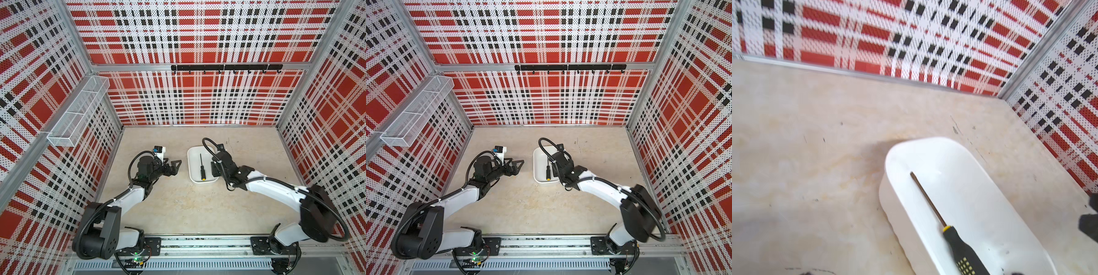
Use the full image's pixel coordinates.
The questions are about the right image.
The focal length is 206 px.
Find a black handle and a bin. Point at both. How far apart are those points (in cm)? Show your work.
Black handle: pixel (964, 260), depth ~ 26.0 cm
Bin: pixel (987, 209), depth ~ 31.3 cm
Offset across the image ~ 7.1 cm
Depth offset = 31.3 - 26.0 = 5.3 cm
Distance = sqrt(offset across the image**2 + depth offset**2) = sqrt(7.1**2 + 5.3**2) = 8.9 cm
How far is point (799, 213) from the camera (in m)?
0.236
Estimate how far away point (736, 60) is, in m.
0.342
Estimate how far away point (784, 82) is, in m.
0.359
